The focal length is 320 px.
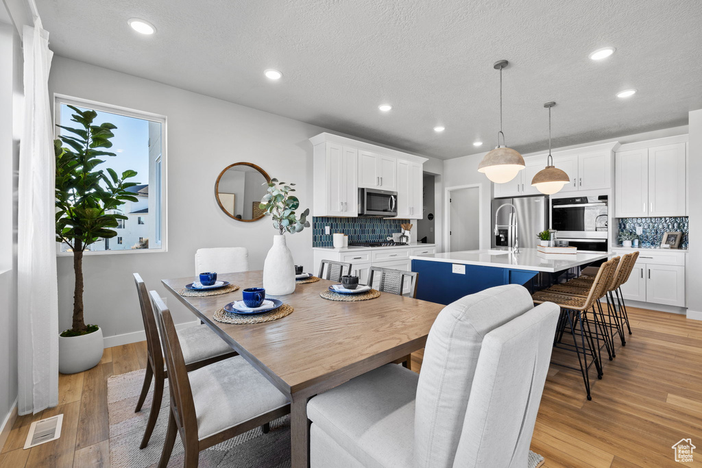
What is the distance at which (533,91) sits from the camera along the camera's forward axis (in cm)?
331

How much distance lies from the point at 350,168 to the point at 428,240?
2911 mm

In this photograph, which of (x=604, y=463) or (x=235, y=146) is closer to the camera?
(x=604, y=463)

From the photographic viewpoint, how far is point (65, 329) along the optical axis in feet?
9.02

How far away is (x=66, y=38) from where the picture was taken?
2.46m

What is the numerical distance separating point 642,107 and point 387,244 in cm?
362

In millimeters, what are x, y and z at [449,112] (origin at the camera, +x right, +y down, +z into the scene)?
(1218, -1511, 3936)

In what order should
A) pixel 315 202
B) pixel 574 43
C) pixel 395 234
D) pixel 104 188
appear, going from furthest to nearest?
pixel 395 234 → pixel 315 202 → pixel 104 188 → pixel 574 43

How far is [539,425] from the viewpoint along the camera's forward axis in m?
1.78

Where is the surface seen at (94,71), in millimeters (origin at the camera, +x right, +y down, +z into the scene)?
(-2311, -1466, 2869)

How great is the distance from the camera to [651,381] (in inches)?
90.6

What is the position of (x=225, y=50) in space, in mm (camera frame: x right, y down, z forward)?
(-1030, -1504, 2602)

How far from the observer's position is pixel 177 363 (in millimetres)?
1068

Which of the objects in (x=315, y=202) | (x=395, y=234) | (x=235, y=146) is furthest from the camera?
(x=395, y=234)

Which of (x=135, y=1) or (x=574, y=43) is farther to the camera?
(x=574, y=43)

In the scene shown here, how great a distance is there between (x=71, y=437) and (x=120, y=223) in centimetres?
193

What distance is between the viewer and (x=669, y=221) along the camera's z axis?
455cm

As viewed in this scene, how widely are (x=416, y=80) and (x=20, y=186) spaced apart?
3105mm

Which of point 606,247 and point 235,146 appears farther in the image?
point 606,247

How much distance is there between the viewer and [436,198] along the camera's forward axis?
6.68m

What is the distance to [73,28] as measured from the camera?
2.34 m

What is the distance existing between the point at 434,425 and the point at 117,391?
235cm

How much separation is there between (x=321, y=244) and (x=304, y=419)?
3.64 meters
